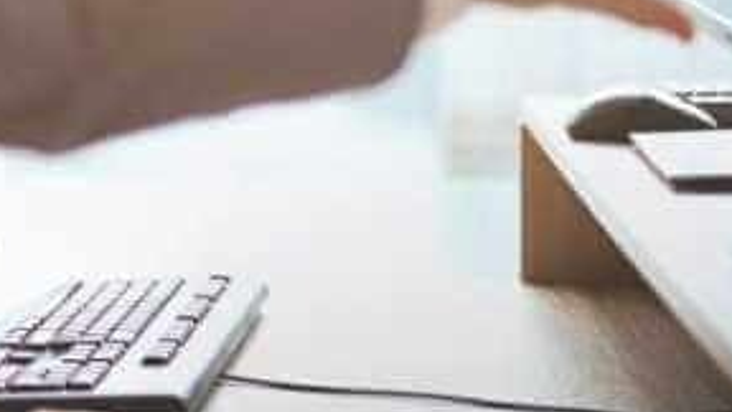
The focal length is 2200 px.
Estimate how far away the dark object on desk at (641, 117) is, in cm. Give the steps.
Endpoints: (565, 130), (700, 108)
True size ≈ 10.9 cm
Apparent size = sqrt((700 - 565)^2 + (130 - 108)^2) = 137 px
Distance from the camera = focal length * true size / apparent size = 2200 * 10.9 / 137 = 175.0 cm
